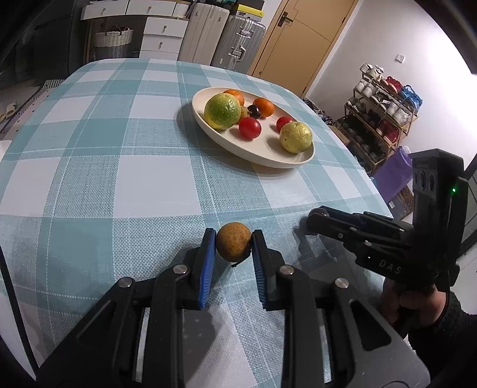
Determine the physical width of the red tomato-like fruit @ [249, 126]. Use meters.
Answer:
~0.030 m
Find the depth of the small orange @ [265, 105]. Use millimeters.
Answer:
~312 mm
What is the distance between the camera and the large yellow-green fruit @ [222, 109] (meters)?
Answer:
~0.222 m
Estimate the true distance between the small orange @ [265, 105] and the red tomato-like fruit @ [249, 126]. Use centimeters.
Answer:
~9.7 cm
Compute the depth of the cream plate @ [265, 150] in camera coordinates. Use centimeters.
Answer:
~26.7 cm
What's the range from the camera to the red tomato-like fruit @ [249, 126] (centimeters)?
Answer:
~24.9 cm
